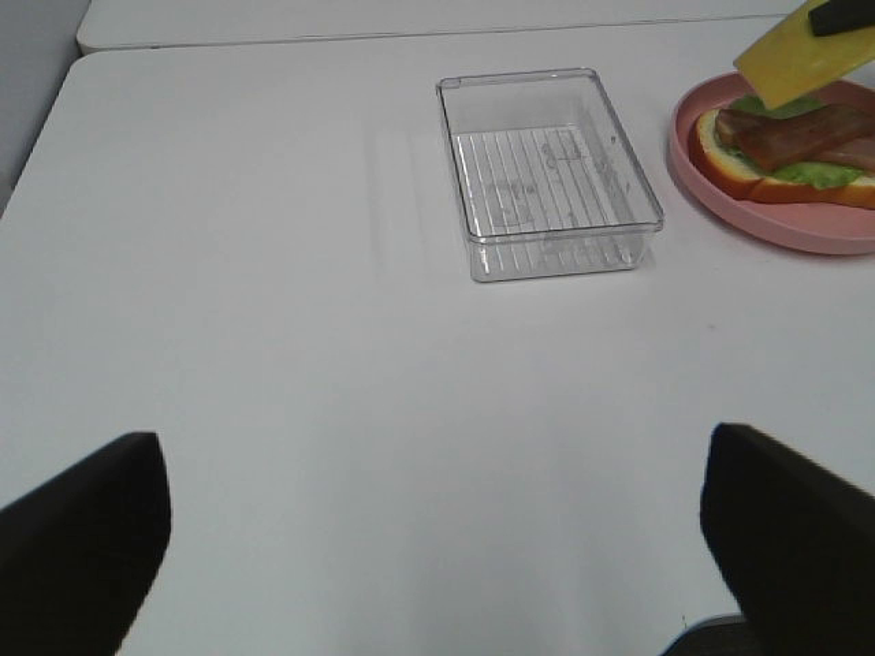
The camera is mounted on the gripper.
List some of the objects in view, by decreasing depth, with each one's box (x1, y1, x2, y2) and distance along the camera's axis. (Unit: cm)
1. sandwich: [689, 96, 875, 209]; 51.5 cm
2. pink plate: [669, 72, 875, 254]; 50.7 cm

